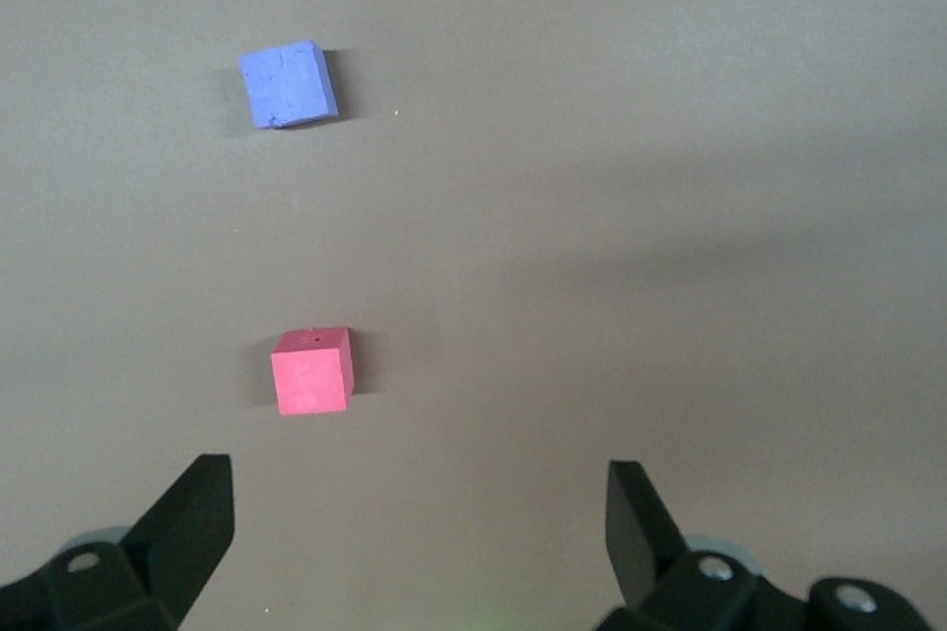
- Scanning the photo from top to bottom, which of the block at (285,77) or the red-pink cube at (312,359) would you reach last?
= the red-pink cube
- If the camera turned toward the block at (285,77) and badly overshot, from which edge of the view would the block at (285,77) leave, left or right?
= right
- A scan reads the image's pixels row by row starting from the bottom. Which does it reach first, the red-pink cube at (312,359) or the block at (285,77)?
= the red-pink cube
